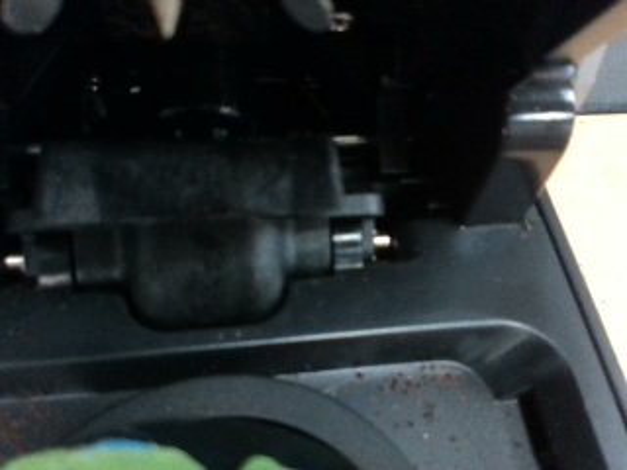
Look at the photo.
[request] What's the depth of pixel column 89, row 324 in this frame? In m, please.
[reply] 0.085 m.
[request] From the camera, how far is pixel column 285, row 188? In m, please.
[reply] 0.064 m.
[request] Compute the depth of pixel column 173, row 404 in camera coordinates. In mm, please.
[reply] 80 mm.
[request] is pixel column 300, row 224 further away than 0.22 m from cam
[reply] No.
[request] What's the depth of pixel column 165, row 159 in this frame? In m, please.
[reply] 0.064 m.
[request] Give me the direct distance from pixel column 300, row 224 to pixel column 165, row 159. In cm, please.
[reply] 3.1 cm.
